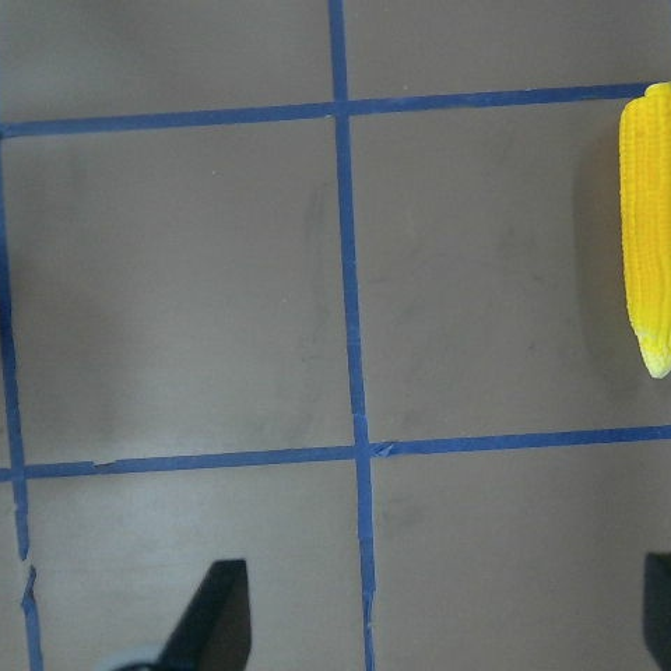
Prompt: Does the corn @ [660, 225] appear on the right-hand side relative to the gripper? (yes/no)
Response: Yes

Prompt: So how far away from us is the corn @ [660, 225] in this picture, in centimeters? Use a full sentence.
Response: The estimated depth of the corn @ [660, 225] from the camera is 40.7 centimetres.

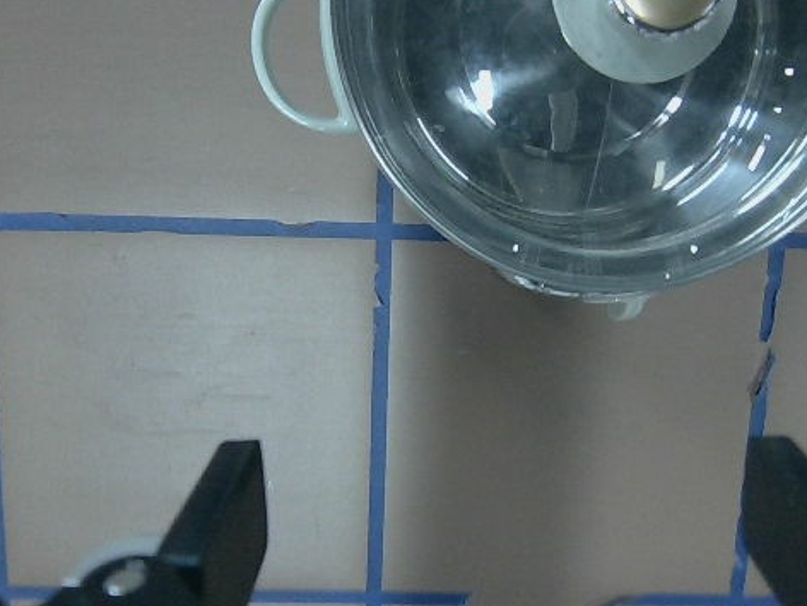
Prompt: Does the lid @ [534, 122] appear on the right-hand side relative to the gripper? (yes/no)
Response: Yes

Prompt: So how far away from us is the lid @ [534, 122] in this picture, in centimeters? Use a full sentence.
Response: The estimated depth of the lid @ [534, 122] from the camera is 43.4 centimetres.

